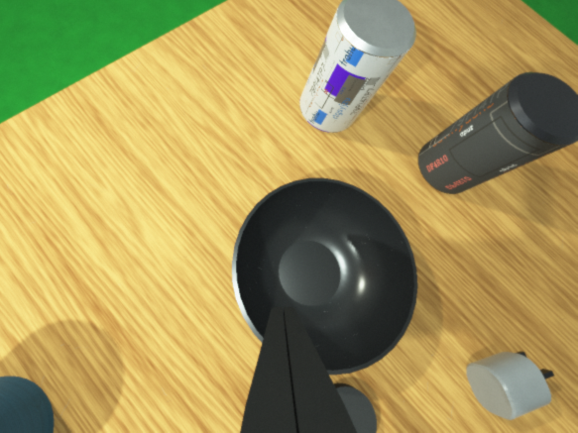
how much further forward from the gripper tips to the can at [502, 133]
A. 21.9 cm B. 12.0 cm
B
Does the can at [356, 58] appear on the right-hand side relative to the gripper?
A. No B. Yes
B
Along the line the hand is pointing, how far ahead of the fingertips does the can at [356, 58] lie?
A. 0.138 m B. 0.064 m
A
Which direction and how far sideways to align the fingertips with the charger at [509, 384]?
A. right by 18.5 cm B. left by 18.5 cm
A
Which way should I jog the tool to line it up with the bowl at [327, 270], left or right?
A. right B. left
A
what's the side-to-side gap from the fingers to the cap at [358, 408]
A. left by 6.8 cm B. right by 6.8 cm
B
